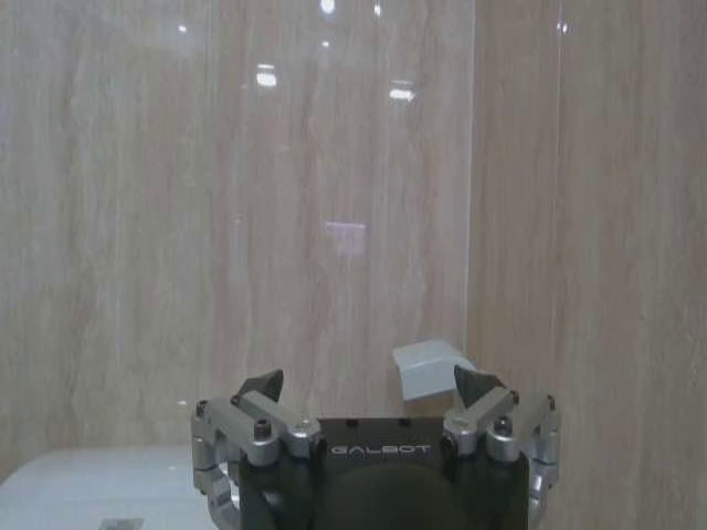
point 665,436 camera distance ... 249 mm
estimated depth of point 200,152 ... 604 mm
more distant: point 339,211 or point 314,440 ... point 339,211
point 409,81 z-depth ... 628 mm
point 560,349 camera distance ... 371 mm
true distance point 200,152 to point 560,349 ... 575 mm
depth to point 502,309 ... 503 mm
